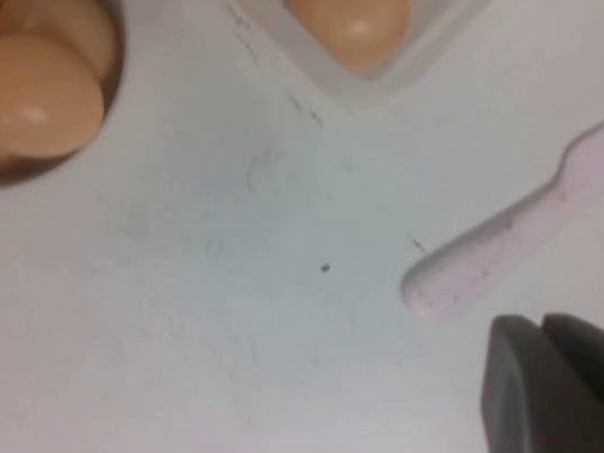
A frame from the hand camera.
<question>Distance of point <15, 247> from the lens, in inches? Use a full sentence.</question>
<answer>Point <15, 247> sits 12.5in from the camera.</answer>
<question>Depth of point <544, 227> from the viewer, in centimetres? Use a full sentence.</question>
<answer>The range from the camera to point <544, 227> is 34.0cm.</answer>
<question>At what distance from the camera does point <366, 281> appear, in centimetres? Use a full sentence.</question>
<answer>Measured from the camera, point <366, 281> is 33.3cm away.</answer>
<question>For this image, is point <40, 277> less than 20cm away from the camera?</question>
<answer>No.</answer>
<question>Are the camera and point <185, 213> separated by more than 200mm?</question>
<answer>Yes.</answer>
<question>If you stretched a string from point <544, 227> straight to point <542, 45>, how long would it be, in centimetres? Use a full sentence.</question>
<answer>Point <542, 45> lies at a distance from point <544, 227> of about 9.0cm.</answer>
